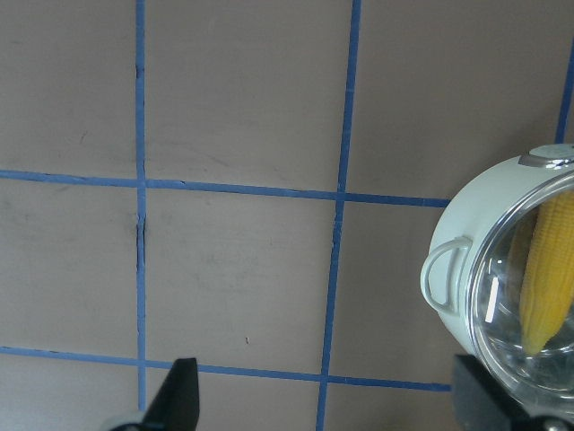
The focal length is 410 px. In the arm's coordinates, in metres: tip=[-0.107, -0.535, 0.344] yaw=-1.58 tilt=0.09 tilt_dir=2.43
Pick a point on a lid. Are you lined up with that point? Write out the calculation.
Lid: at (521, 292)
Where the gripper would land: (315, 215)
Offset right in the image: about 0.218 m
Offset up in the image: about -0.075 m
Image right, in the arm's axes = (cos(yaw), sin(yaw)) = (cos(-1.58), sin(-1.58)) = (-0.009, -1.000)
Image up, in the arm's axes = (-sin(yaw), cos(yaw)) = (1.000, -0.009)
Move = offset right * image right + offset up * image up = 0.218 * (-0.009, -1.000) + (-0.075) * (1.000, -0.009) = (-0.077, -0.217) m
New position = tip + move = (-0.107, -0.535) + (-0.077, -0.217) = (-0.184, -0.752) m
Length of the move = sqrt((-0.077)^2 + (-0.217)^2) = 0.230 m
Lined up (within 0.02 m)? 0.230 >= 0.02, so no
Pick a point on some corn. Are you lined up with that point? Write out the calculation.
Corn: at (547, 294)
Where the gripper would land: (315, 215)
Offset right in the image: about 0.236 m
Offset up in the image: about -0.070 m
Image right, in the arm's axes = (cos(yaw), sin(yaw)) = (cos(-1.58), sin(-1.58)) = (-0.009, -1.000)
Image up, in the arm's axes = (-sin(yaw), cos(yaw)) = (1.000, -0.009)
Move = offset right * image right + offset up * image up = 0.236 * (-0.009, -1.000) + (-0.070) * (1.000, -0.009) = (-0.072, -0.235) m
New position = tip + move = (-0.107, -0.535) + (-0.072, -0.235) = (-0.179, -0.770) m
Length of the move = sqrt((-0.072)^2 + (-0.235)^2) = 0.246 m
Lined up (within 0.02 m)? 0.246 >= 0.02, so no
